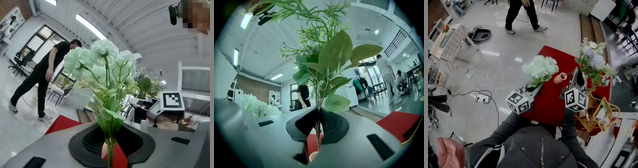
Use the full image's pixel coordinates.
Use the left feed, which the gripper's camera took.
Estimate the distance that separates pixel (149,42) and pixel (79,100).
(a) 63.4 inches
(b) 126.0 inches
b
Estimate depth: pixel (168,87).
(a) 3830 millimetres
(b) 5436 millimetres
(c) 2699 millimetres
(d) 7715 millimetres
a
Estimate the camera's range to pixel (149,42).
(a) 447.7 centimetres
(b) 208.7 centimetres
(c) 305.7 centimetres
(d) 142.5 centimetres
d
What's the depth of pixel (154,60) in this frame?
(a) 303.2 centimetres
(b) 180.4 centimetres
b
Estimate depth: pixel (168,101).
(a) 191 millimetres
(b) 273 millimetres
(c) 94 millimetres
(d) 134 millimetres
d
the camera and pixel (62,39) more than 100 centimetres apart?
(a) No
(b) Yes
b
